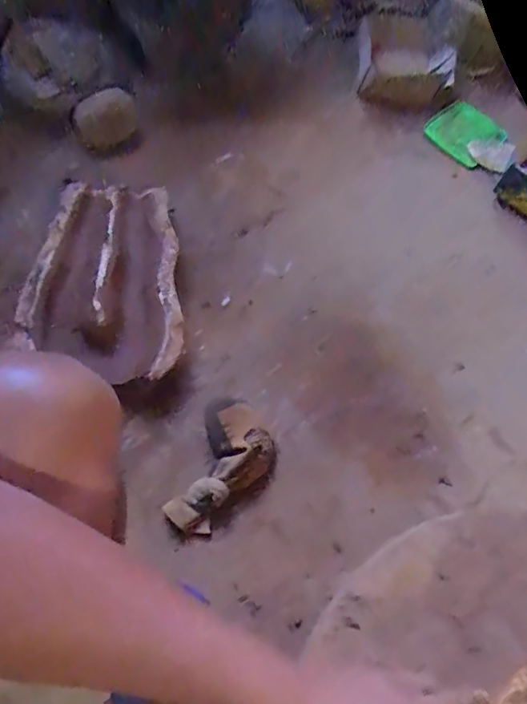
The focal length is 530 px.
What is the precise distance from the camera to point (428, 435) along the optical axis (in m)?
0.800

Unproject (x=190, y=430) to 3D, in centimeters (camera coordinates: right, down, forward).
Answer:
(-10.6, 11.3, 77.2)

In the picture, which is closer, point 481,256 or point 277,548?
point 277,548

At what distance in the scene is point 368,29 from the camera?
39.79 inches

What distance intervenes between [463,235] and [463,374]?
278 mm

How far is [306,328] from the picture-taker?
861 millimetres

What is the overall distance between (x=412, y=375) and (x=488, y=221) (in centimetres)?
34.6

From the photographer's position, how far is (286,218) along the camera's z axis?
0.924m

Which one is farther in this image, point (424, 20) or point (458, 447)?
point (424, 20)

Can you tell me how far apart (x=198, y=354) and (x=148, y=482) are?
0.204 metres

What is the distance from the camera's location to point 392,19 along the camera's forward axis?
3.284 feet

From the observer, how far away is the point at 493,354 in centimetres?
86.9

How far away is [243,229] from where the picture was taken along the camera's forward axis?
34.75 inches

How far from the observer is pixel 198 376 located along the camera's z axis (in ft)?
2.646

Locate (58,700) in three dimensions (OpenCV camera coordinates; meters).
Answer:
(-0.141, 0.240, 0.367)

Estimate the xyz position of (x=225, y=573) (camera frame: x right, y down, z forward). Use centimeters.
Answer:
(-5.0, 28.9, 69.4)

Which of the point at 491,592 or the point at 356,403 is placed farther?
the point at 356,403

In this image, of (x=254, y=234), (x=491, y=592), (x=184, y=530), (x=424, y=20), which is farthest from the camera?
(x=424, y=20)

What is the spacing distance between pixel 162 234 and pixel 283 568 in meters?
0.511

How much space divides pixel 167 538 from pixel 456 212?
747 millimetres

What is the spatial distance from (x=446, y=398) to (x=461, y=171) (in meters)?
0.460

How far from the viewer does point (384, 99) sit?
1046mm

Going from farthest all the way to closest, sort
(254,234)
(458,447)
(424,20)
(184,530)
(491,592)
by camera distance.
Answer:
(424,20), (254,234), (458,447), (184,530), (491,592)
